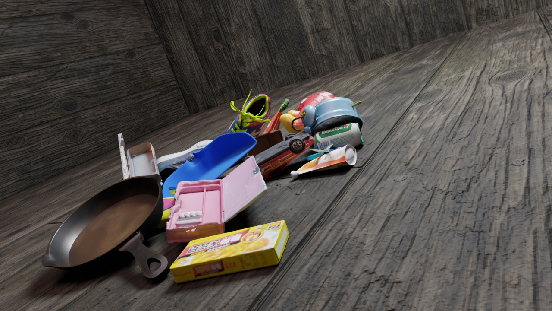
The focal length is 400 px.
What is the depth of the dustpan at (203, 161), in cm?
98.1
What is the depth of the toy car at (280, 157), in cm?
85.8
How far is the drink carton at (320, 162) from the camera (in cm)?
77.0
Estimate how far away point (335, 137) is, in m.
0.826
